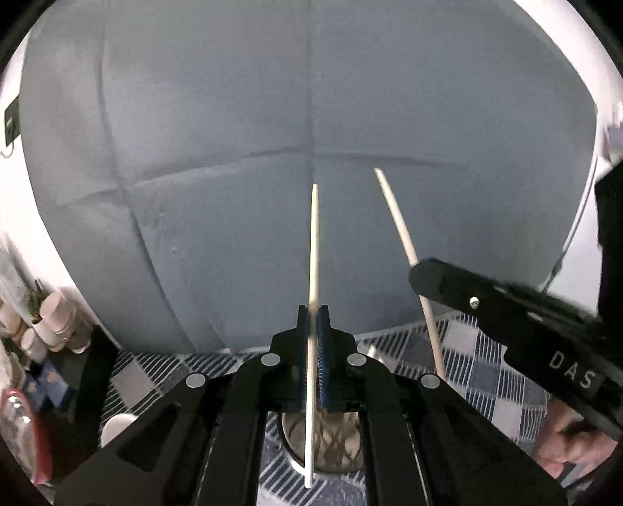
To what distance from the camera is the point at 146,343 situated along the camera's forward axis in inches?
13.17

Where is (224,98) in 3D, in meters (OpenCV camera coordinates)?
(-0.072, -0.131, 0.162)

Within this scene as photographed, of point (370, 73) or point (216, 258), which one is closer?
point (370, 73)

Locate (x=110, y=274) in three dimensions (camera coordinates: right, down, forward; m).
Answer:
(-0.274, 0.028, 0.243)

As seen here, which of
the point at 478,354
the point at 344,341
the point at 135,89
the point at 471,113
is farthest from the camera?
the point at 478,354

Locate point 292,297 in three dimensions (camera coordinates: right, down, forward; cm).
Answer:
(-2.4, 5.7, 31.1)

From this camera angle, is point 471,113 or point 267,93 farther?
point 471,113

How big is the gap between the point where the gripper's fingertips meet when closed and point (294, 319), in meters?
0.22

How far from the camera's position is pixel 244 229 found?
0.24m

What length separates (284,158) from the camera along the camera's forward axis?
20.3 cm

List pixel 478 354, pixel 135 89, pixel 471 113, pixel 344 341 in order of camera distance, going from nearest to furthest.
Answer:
pixel 344 341
pixel 135 89
pixel 471 113
pixel 478 354

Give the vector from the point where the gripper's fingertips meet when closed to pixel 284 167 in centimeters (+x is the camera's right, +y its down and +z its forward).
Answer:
(-2.3, -11.4, 7.7)

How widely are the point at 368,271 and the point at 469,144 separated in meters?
0.21

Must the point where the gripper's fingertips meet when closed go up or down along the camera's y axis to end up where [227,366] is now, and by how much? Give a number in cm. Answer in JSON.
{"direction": "down", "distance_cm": 15.2}

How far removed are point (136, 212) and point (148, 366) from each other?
0.29m

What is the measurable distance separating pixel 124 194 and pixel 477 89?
1.327ft

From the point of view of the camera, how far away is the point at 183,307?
29.6cm

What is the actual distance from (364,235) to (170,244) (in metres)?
0.22

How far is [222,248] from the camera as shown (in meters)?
0.25

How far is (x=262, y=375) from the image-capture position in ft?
0.23

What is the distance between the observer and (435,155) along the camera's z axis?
0.22 m

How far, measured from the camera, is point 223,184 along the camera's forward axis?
0.21m

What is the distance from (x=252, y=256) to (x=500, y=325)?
0.24 meters

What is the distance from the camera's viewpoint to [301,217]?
0.795ft

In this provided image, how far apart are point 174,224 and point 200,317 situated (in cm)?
15.3

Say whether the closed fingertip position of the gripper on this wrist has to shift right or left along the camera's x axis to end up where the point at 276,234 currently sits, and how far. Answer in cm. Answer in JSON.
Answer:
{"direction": "left", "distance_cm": 3.5}

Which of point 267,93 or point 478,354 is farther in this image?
point 478,354
